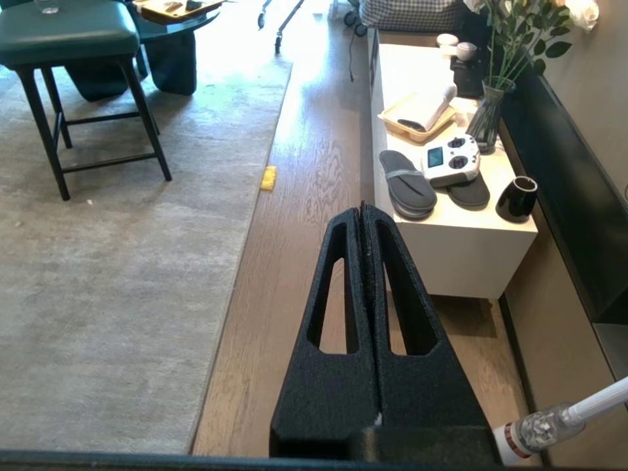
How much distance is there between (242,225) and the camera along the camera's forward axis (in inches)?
62.96

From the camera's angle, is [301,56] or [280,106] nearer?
[280,106]

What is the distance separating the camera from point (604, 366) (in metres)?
0.858

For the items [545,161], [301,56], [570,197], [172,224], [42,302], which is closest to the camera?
[570,197]

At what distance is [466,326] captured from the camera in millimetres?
1327

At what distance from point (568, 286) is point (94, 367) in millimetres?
1270

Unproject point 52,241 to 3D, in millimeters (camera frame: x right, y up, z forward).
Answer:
(-928, -19, 1499)

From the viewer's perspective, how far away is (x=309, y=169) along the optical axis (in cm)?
186.3

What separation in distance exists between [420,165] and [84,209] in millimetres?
1258

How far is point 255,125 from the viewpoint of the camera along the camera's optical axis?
6.876 feet

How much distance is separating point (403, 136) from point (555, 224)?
0.516m

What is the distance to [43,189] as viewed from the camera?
168.6 centimetres

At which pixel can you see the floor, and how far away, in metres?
(271, 314), 1.329 metres

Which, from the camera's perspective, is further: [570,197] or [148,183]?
[148,183]

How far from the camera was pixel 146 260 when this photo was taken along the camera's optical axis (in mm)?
1453

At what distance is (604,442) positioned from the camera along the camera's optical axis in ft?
2.746

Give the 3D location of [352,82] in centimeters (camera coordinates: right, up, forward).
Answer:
(22.3, 91.4, 248.3)

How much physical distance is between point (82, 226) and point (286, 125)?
3.420 feet
